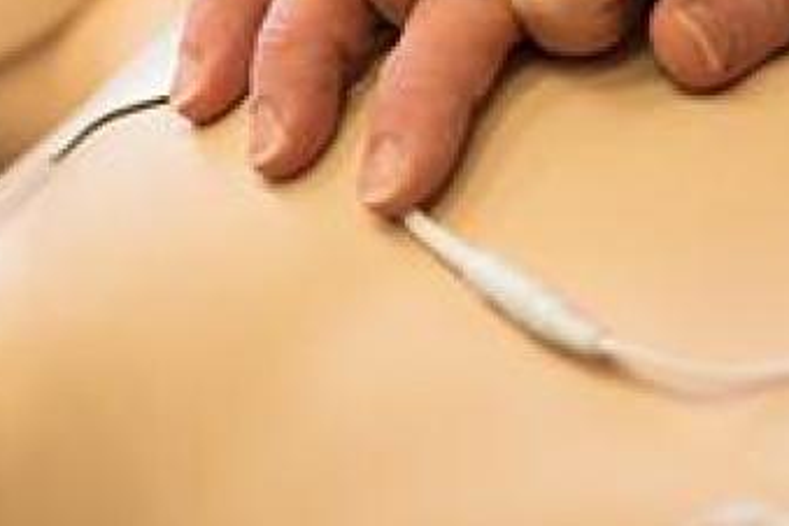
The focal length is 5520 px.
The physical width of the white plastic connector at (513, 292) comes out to 0.8 centimetres.
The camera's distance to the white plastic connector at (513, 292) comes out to 92.5 centimetres.
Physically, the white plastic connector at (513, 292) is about 4.1 centimetres in length.
